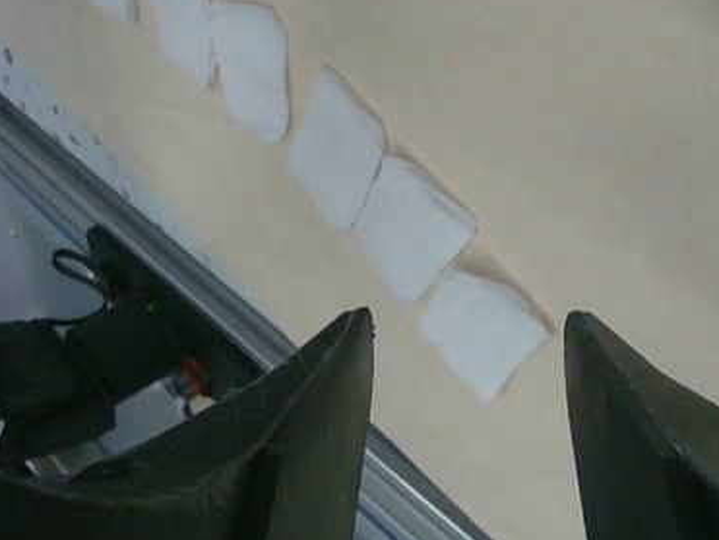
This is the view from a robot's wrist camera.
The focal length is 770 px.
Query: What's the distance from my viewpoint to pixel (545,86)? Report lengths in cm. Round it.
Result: Maybe 24 cm.
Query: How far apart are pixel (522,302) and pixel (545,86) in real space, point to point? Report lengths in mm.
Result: Just about 90 mm.
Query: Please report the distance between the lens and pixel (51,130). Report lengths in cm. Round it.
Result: Looks like 61 cm.
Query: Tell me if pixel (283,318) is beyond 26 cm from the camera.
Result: yes
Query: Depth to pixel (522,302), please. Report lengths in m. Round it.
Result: About 0.29 m from the camera.
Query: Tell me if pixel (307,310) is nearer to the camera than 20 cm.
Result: no
